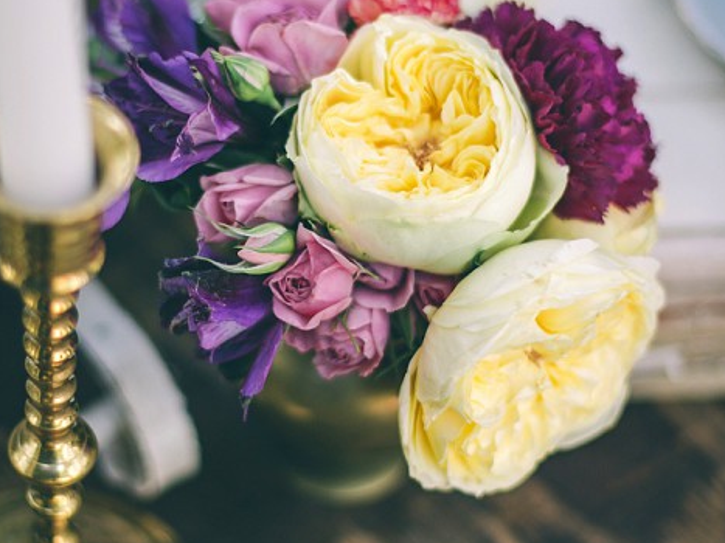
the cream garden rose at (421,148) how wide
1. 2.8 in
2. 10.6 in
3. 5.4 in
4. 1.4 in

1

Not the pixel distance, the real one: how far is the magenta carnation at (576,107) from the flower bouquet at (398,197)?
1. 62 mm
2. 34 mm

1

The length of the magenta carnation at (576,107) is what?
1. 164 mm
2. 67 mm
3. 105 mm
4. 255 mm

2

